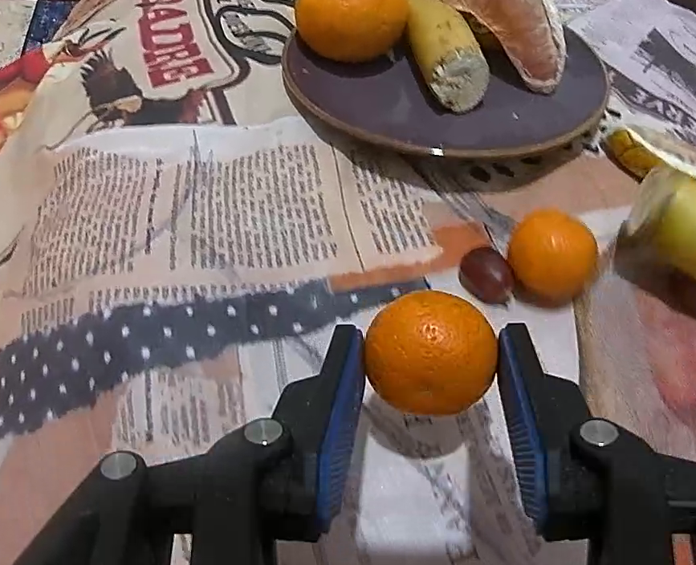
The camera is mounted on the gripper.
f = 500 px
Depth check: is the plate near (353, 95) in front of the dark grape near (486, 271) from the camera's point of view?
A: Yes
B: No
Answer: B
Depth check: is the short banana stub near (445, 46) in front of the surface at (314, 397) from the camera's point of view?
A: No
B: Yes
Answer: A
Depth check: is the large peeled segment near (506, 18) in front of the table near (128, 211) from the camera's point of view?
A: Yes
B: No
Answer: B
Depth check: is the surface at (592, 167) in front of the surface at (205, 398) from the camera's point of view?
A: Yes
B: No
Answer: B
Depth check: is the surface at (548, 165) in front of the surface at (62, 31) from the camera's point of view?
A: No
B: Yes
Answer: B
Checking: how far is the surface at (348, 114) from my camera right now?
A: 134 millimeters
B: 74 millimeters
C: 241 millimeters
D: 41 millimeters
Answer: C
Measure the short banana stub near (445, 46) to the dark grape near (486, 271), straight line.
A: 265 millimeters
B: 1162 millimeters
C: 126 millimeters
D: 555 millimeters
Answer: C
